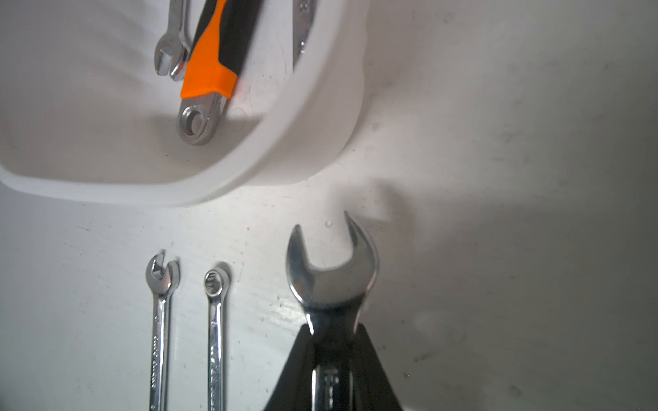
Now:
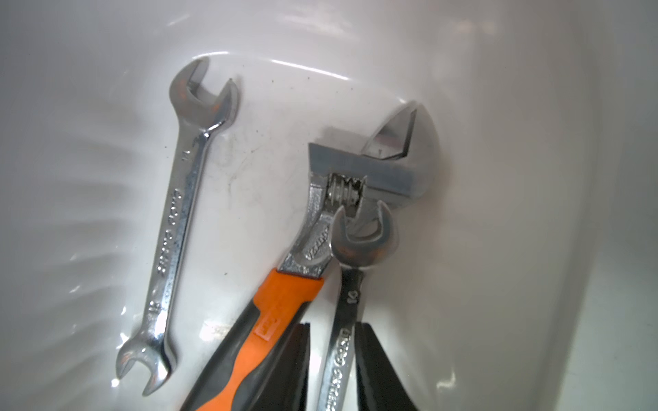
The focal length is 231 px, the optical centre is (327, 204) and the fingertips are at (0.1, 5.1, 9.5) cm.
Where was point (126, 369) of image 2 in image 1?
[161, 61]
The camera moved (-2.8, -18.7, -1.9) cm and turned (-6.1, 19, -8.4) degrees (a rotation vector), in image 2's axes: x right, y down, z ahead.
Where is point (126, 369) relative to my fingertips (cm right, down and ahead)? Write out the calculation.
Match in image 1: (161, 61)
Lens distortion: small
Without the rotation = (161, 61) rotated by (6.1, -19, 8.4) degrees = (12, -89)
Parallax in y = -89 − 369 = -458 px
Pixels from centre = -89 − 204 = -293 px
Depth = (focal length × move down − pixels from centre × move ahead) / parallax = (231 × (-18.7) − (-293) × (-1.9)) / (-458) = (-4319.7 − 556.7) / (-458) = -4876.4 / (-458) = 10.6 cm
Right of the camera ≈ -9.2 cm
Down from the camera ≈ 7.1 cm
From the fingertips = (right, down, depth) − fingertips = (-9.2, 7.1, 10.6) − (0.1, 5.1, 9.5) = (-9.3, 2.0, 1.1) cm
Would closing now pinch that exact spot? no
